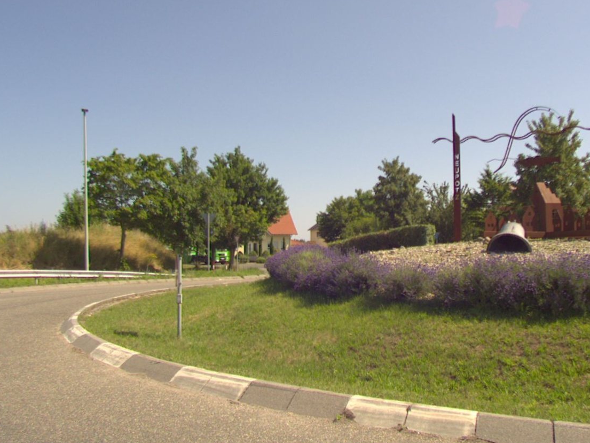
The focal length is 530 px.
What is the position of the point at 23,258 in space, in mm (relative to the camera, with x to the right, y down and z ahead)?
(-15833, 2108, 31871)

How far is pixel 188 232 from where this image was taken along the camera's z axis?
35008 mm

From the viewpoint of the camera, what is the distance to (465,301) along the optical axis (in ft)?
24.2

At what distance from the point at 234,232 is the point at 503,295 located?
34448mm

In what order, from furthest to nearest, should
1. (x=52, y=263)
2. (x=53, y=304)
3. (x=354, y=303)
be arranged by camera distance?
(x=52, y=263) > (x=53, y=304) > (x=354, y=303)

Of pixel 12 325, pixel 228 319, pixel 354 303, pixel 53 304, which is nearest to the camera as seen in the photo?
pixel 354 303

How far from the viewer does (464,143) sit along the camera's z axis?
14581 mm

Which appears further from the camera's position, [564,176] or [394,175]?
[394,175]

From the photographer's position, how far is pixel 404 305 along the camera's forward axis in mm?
8185

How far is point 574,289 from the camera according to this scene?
676cm

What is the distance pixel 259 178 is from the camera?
4526cm

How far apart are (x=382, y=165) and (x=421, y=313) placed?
49.5 m

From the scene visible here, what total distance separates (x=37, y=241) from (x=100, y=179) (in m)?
5.51

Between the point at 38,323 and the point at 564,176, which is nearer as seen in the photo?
the point at 38,323

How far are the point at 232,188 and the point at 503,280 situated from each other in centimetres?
3913

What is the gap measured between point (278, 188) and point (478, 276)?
3897cm

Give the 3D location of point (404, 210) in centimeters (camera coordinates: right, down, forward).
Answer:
(1084, -105, 5216)

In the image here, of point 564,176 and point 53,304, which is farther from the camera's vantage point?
point 564,176

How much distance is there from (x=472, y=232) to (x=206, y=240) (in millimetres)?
25483

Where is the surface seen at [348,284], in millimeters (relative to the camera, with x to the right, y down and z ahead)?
(912, 1032, 8953)

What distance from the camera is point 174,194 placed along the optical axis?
3393 cm

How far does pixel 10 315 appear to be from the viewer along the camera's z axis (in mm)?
12445

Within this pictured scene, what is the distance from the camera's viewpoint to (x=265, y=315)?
9118 millimetres
